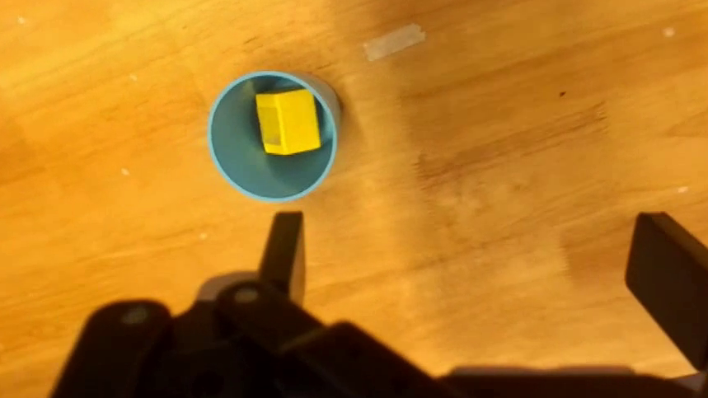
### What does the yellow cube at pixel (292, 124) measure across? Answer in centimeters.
Best guess: 4.1 cm.

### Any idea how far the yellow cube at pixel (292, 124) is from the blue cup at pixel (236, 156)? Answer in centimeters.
I'd say 4.5 cm.

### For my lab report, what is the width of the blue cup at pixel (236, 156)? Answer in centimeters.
About 8.9 cm.

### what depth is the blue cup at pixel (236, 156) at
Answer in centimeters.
Roughly 40.7 cm.

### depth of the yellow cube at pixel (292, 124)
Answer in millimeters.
421 mm or so.

